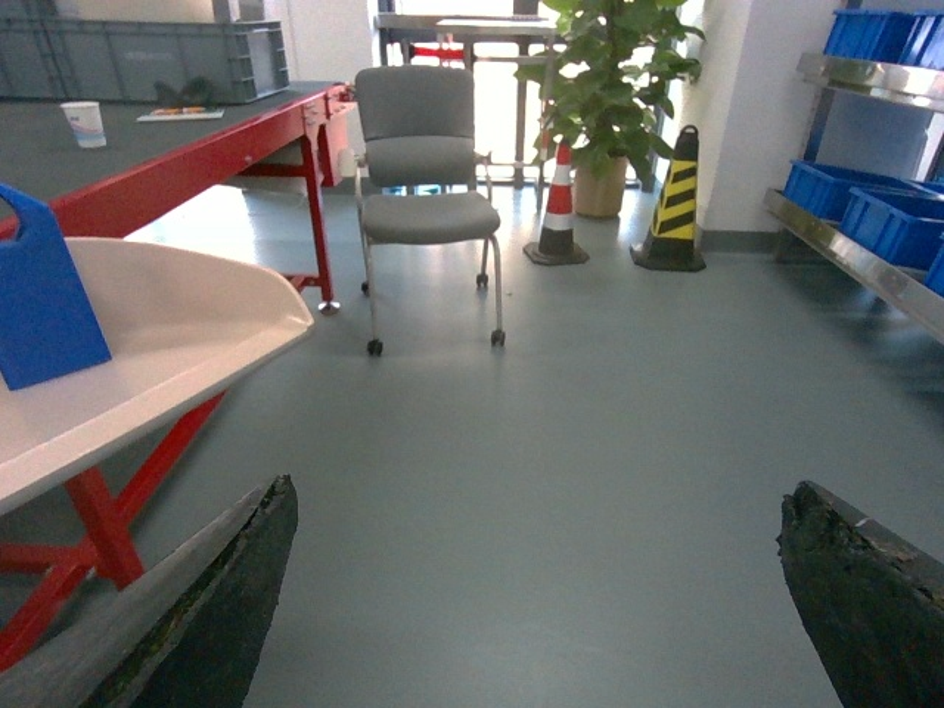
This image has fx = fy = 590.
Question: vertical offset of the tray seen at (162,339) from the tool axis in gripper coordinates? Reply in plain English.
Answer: For the arm to point straight at the tray seen at (162,339), its up/down shift in the gripper frame is 7.6 centimetres down.

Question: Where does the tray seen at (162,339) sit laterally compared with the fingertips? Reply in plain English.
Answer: Seen from the wrist camera, the tray seen at (162,339) is offset from the fingertips by 18.5 centimetres left.

